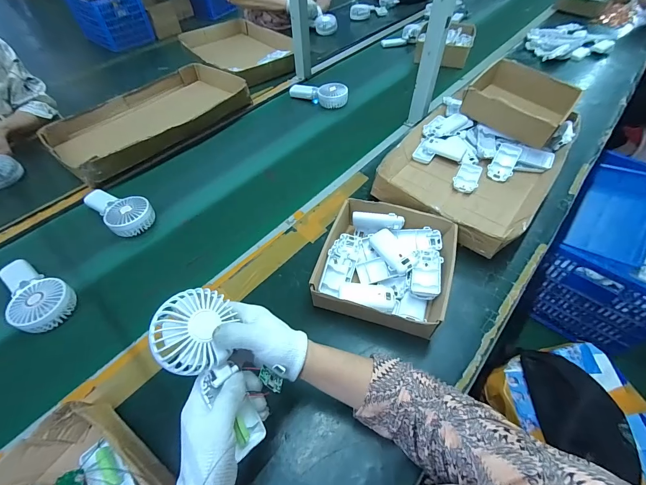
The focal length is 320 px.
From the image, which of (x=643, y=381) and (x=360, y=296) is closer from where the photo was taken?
(x=360, y=296)

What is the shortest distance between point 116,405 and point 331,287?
1.168 feet

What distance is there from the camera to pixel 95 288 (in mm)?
587

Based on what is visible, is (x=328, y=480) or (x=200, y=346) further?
(x=328, y=480)

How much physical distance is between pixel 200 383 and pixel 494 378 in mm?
664

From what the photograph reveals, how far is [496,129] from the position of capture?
75.3 centimetres

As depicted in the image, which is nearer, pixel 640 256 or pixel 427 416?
pixel 427 416

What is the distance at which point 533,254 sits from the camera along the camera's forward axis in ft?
1.960

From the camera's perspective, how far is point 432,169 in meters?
0.739

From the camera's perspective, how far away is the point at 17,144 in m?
0.854

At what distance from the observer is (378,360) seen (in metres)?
0.395

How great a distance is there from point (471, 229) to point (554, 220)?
0.775ft

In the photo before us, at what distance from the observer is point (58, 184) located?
0.870 metres

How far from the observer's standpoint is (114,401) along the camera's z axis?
1.485ft

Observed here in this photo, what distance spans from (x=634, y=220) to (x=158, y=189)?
1533 millimetres

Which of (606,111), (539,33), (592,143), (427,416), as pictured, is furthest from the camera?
(539,33)

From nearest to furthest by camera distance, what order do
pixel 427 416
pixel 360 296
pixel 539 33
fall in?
1. pixel 427 416
2. pixel 360 296
3. pixel 539 33

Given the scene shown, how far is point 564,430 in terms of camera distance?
0.588 metres

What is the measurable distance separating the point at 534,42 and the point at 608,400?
3.800 feet

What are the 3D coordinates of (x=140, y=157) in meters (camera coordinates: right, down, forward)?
(-0.441, -0.206, 0.763)

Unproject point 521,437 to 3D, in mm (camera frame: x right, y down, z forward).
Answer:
(178, 174, 283)

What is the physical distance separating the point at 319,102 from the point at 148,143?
0.488m

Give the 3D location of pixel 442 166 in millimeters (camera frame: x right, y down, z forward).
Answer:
(281, -180, 744)
